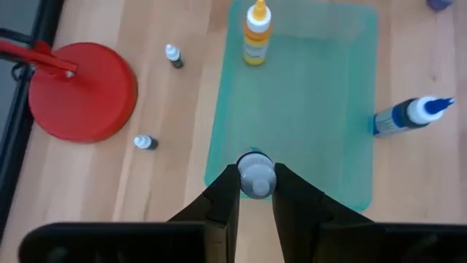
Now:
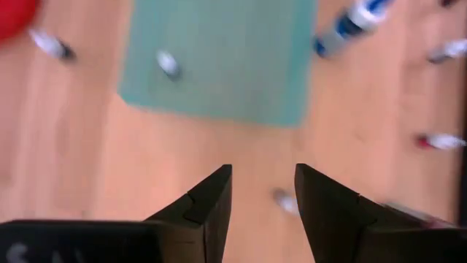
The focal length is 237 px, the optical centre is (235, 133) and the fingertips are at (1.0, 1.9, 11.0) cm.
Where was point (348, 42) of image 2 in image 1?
[402, 129]
